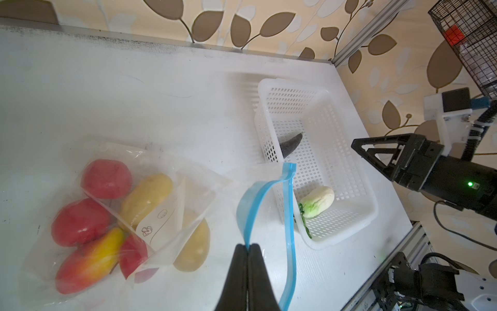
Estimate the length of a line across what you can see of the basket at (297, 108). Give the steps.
Physical span ≈ 34.9 cm
Edges: (278, 79), (346, 237)
Span in the image = sqrt((346 - 278)^2 + (237 - 79)^2) = 172 px
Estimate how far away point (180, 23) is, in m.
0.439
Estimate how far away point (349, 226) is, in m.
0.364
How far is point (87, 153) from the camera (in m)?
0.294
